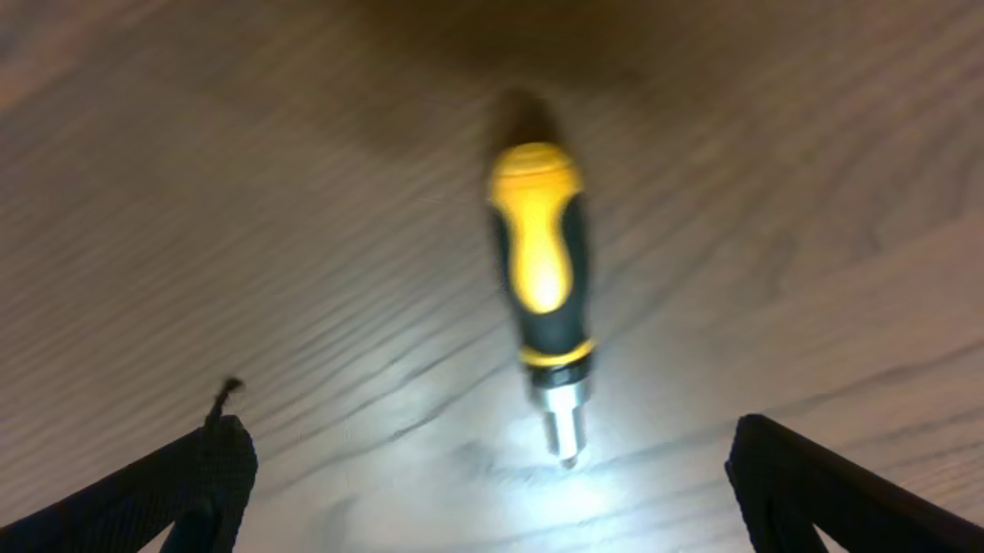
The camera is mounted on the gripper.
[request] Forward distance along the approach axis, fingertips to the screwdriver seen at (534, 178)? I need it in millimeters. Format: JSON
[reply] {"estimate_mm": 67}
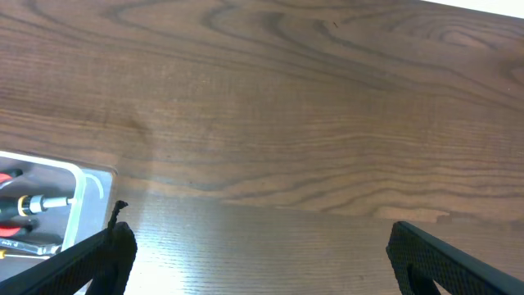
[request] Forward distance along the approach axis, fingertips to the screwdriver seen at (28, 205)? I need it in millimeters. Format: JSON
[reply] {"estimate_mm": 202}
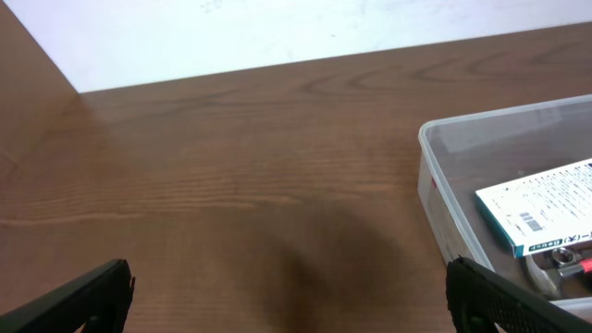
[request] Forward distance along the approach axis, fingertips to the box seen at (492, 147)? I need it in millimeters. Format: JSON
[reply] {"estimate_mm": 243}
